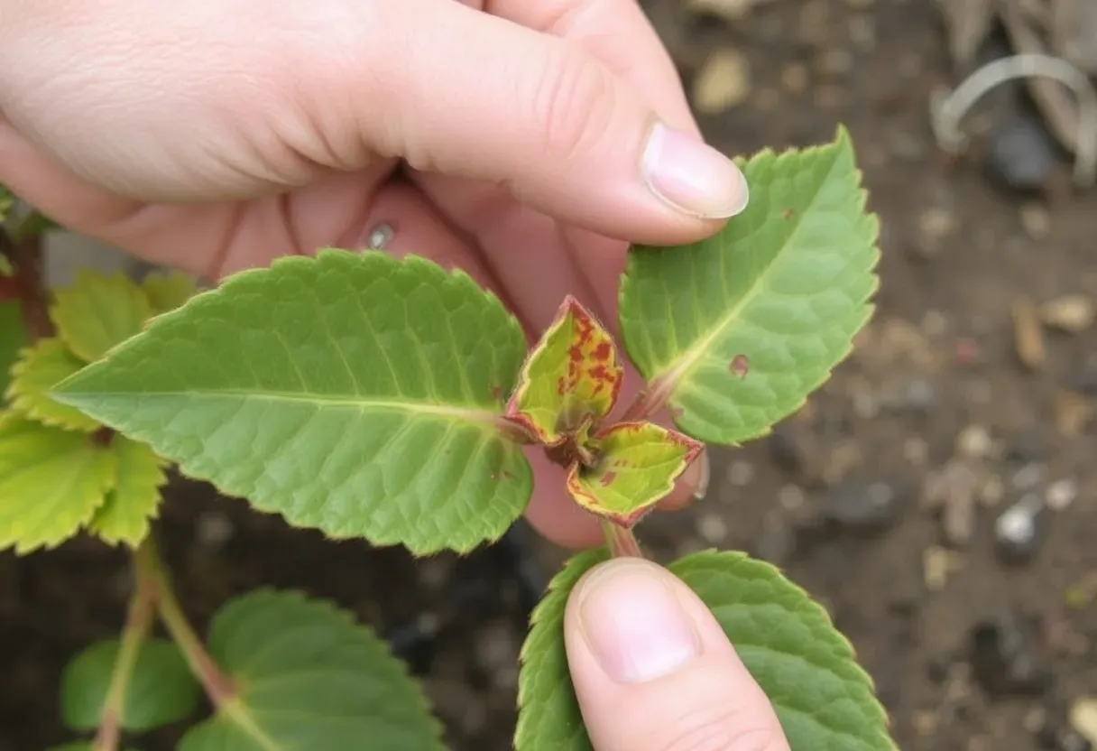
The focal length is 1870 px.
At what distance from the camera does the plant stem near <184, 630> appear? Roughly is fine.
11 in
